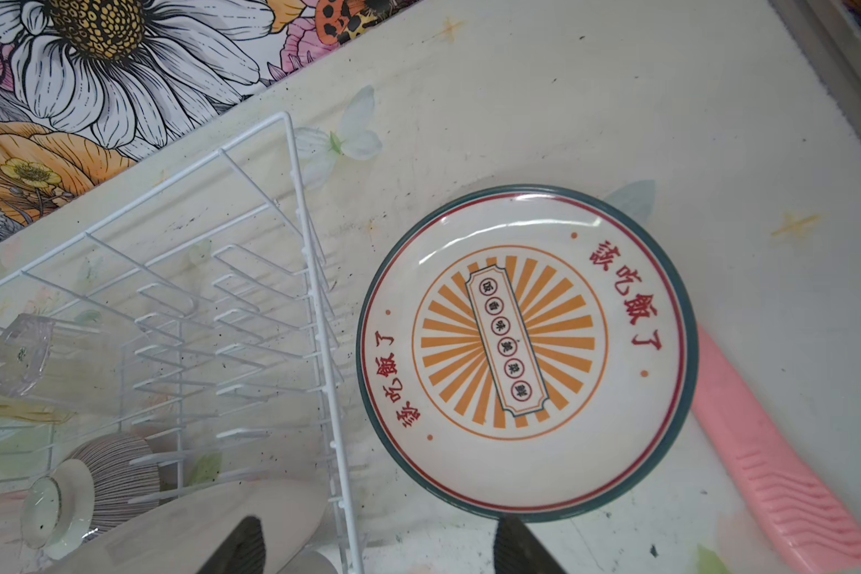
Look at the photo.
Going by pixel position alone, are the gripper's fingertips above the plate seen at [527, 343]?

no

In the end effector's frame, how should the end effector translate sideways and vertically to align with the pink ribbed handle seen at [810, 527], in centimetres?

21.1 centimetres right, then 7.4 centimetres down

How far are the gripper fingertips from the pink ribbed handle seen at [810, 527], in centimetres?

23.0 centimetres

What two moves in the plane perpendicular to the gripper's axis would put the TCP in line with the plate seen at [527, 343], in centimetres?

9.9 centimetres right, then 3.1 centimetres down

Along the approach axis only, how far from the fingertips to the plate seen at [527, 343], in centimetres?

14.7 centimetres

